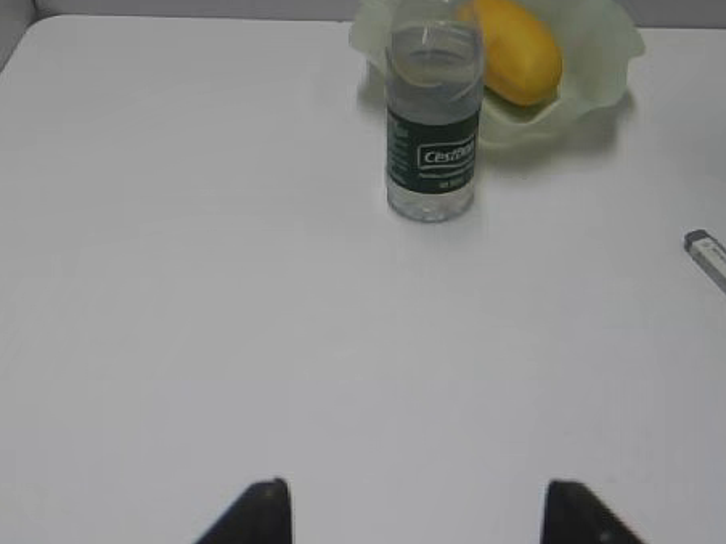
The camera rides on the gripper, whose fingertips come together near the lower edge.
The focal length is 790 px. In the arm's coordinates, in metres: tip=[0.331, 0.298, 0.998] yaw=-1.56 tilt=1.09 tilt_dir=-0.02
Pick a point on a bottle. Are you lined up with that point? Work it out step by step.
Bottle: at (434, 53)
Spot straight below the gripper: below the picture
Offset right in the picture ~ 0.023 m
Offset up in the picture ~ 0.350 m
Picture right, in the arm's axes = (cos(yaw), sin(yaw)) = (cos(-1.56), sin(-1.56)) = (0.011, -1.000)
Picture up, in the arm's axes = (-sin(yaw), cos(yaw)) = (1.000, 0.011)
Move = offset right * picture right + offset up * picture up = 0.023 * (0.011, -1.000) + 0.350 * (1.000, 0.011) = (0.350, -0.019) m
Target = tip + move = (0.331, 0.298) + (0.350, -0.019) = (0.681, 0.279) m
Distance to move = sqrt(0.350**2 + (-0.019)**2) = 0.351 m
Lined up (within 0.02 m)? 0.351 >= 0.02, so no
